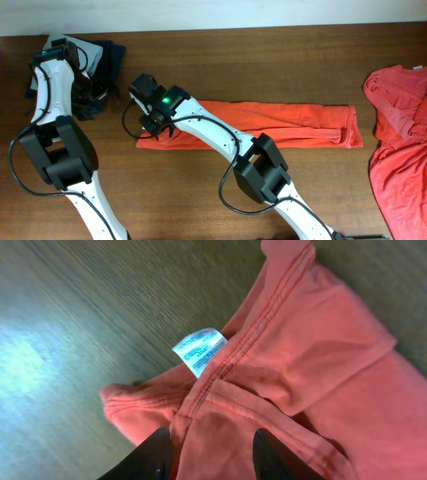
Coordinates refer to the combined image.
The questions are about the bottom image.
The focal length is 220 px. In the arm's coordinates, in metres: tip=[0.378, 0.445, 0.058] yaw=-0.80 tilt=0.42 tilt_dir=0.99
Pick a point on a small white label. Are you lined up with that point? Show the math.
Small white label: pixel (199, 349)
Spot straight below the gripper: (217, 415)
Offset right in the image ≈ -0.014 m
Offset up in the image ≈ 0.040 m
Image right, in the arm's axes = (cos(yaw), sin(yaw)) = (cos(-0.80), sin(-0.80)) = (0.697, -0.717)
Image up, in the arm's axes = (-sin(yaw), cos(yaw)) = (0.717, 0.697)
Move = offset right × image right + offset up × image up = -0.014 × (0.697, -0.717) + 0.040 × (0.717, 0.697) = (0.019, 0.038) m
Goal = tip + move = (0.378, 0.445) + (0.019, 0.038) = (0.397, 0.483) m
Length of the move = √(0.019² + 0.038²) = 0.042 m
Lined up (within 0.02 m)? 0.042 ≥ 0.02, so no
